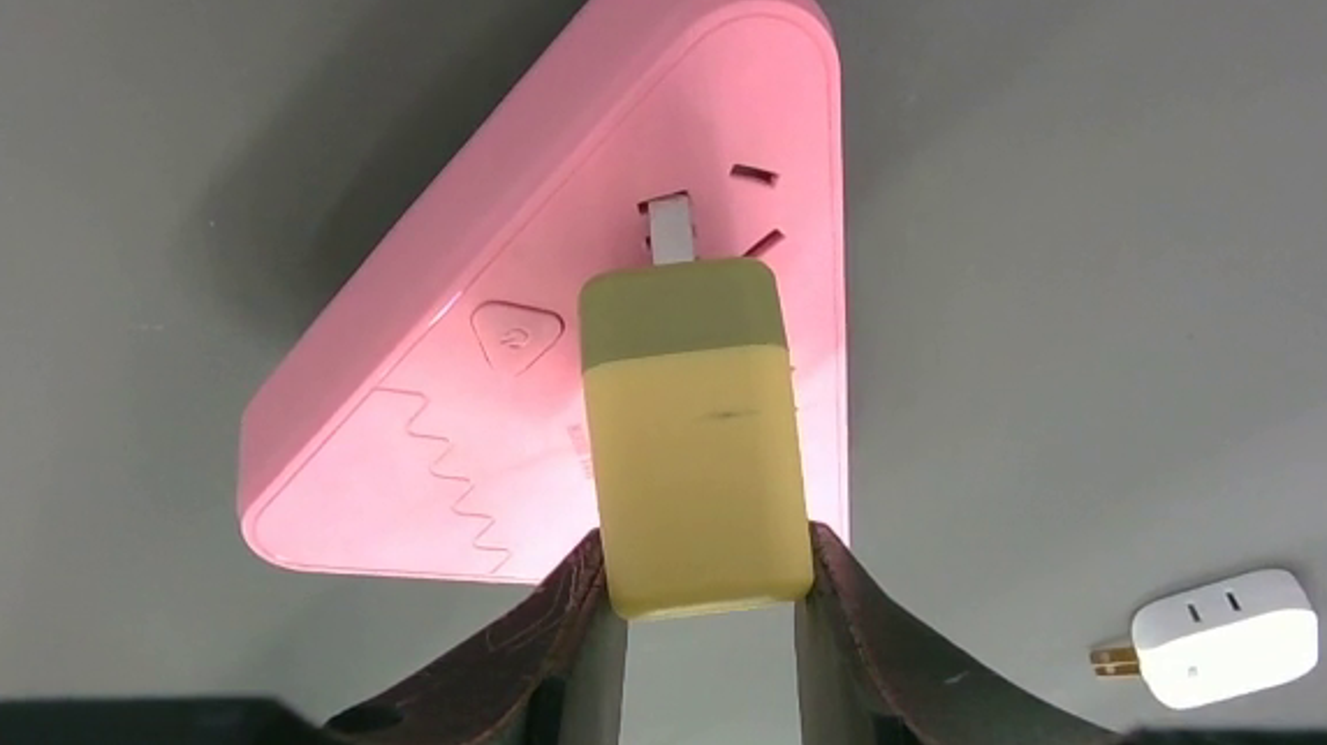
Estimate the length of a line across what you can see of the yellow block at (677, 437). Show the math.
Physical span ~ 2.7 cm
Edge pixels: (591, 446), (796, 426)
Span in the image = sqrt((796 - 591)**2 + (446 - 426)**2) = 206 px
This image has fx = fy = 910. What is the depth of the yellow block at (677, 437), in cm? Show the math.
Depth = focal length * physical span / span in the image = 910 * 2.7 / 206 = 11.9 cm
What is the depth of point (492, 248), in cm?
13.1
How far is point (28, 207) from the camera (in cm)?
16.0
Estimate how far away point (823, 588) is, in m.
0.120
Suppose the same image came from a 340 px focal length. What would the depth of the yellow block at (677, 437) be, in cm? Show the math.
Depth = focal length * physical span / span in the image = 340 * 2.7 / 206 = 4.5 cm
